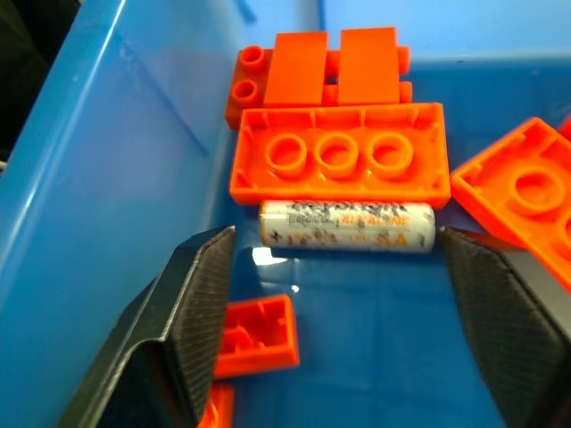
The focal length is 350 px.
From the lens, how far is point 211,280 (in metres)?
0.079

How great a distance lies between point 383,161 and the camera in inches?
4.26

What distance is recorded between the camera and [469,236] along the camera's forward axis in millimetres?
84

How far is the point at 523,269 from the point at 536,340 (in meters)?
0.014

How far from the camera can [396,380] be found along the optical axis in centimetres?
10.0

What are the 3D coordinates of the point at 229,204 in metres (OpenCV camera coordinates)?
(-0.019, -0.003, 0.129)

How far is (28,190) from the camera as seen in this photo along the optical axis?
2.65 inches

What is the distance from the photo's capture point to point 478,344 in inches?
3.07

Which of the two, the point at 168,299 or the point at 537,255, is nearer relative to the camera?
the point at 168,299

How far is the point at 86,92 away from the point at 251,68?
0.220 feet

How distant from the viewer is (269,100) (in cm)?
11.8

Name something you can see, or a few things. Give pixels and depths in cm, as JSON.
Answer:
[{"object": "upturned orange brick", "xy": [338, 165], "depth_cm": 11.1}, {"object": "battery", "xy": [345, 225], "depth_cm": 10.4}]

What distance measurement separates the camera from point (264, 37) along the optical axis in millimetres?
138

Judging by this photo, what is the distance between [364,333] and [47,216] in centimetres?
8.9

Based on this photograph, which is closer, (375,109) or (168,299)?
(168,299)

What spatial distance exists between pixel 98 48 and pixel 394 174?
84 millimetres

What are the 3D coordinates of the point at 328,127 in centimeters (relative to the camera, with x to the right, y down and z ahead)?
(1.6, -2.8, 11.6)
